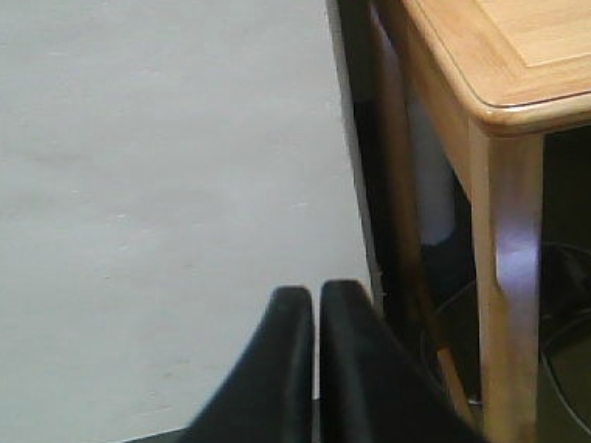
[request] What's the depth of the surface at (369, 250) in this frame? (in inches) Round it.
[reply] 37
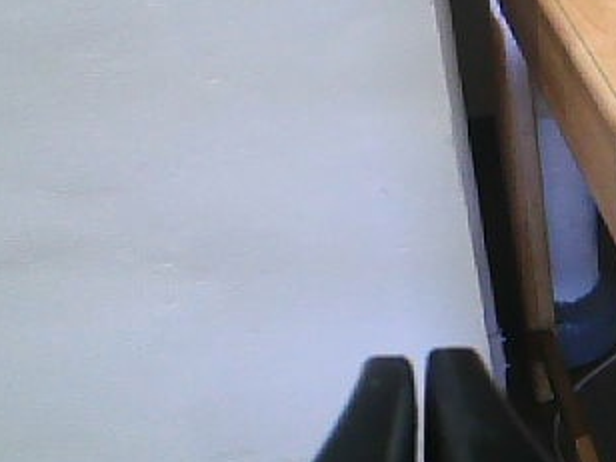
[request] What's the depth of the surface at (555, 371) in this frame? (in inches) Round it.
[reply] 47
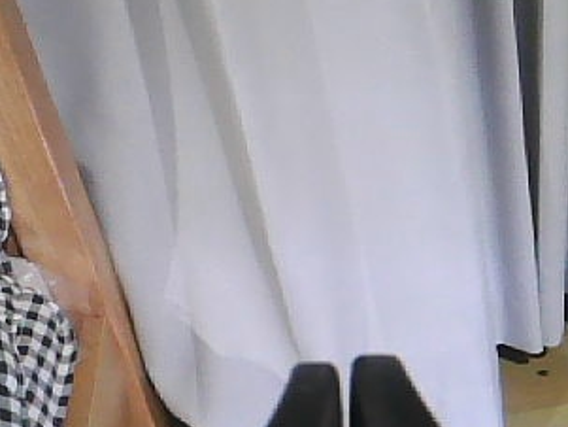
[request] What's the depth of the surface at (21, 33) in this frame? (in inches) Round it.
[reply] 33
